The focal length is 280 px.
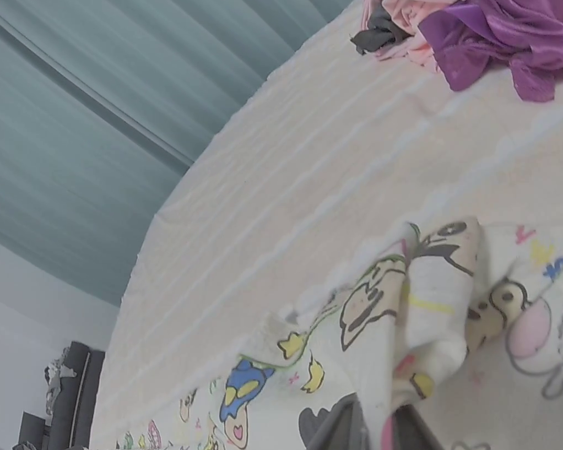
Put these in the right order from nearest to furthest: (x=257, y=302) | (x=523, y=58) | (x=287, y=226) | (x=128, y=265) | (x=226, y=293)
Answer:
1. (x=523, y=58)
2. (x=257, y=302)
3. (x=287, y=226)
4. (x=226, y=293)
5. (x=128, y=265)

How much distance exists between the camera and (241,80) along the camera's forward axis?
136.2cm

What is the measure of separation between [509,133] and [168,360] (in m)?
0.459

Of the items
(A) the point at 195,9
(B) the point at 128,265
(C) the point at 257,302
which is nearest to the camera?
(C) the point at 257,302

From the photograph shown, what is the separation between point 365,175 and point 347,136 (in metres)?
0.082

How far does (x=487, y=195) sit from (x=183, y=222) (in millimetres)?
725

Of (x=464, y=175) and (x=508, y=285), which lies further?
(x=464, y=175)

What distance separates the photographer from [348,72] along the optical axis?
0.414 m

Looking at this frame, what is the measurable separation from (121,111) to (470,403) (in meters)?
1.776

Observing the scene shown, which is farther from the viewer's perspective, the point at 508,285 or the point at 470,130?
the point at 470,130

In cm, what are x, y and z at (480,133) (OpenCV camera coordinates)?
(12.7, -6.5, 15.3)

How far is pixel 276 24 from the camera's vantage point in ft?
3.936

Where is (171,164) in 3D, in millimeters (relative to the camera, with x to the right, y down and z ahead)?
(-633, -340, 1628)

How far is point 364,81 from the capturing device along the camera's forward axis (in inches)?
13.61

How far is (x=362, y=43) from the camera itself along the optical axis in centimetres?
32.3

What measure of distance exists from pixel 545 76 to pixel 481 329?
0.166 m

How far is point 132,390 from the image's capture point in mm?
471

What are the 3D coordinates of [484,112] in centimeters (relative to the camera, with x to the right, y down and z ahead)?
(13.6, -8.3, 15.8)

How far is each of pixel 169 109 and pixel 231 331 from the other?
146.6 cm

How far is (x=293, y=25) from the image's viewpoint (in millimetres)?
1199

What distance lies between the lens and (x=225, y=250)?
1.295ft

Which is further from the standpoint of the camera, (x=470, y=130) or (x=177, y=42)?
(x=177, y=42)

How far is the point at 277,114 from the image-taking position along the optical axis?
1.928 feet
